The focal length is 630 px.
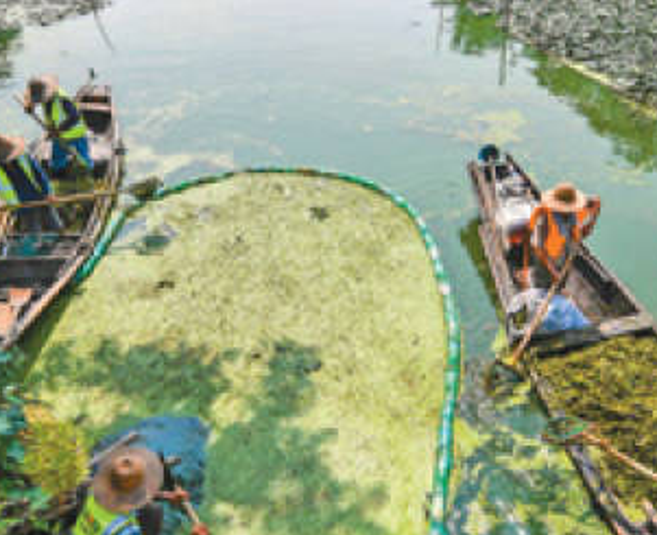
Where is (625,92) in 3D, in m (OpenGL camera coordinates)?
(7.03, 4.12, -13.90)

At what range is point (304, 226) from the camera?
31.6 ft

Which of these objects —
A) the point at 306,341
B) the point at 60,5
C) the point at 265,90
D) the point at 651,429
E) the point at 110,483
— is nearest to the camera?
the point at 110,483

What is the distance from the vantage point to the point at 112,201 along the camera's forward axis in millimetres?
10186

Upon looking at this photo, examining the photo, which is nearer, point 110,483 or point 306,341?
point 110,483

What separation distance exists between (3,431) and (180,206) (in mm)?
6409

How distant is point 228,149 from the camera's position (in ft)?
40.7

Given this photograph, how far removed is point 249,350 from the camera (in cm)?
756

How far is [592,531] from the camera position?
17.7ft

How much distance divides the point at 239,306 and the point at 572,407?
4.23 m

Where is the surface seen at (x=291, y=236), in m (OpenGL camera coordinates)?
(-0.48, 0.46, -9.39)

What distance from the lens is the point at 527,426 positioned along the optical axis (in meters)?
6.41

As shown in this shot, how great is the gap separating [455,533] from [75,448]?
3.26m

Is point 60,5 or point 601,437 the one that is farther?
point 60,5

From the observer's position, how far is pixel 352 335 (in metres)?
7.74

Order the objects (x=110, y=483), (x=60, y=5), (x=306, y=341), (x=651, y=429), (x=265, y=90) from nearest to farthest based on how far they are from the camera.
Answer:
1. (x=110, y=483)
2. (x=651, y=429)
3. (x=306, y=341)
4. (x=265, y=90)
5. (x=60, y=5)

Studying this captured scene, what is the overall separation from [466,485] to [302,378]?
85.8 inches

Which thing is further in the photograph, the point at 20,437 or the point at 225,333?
the point at 225,333

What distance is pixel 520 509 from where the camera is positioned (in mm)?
5708

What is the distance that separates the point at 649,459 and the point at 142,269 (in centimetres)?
661

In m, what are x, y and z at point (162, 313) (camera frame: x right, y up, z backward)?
(-1.98, -0.56, -8.11)

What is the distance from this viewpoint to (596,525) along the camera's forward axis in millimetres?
5436

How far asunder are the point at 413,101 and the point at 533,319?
8.61 m
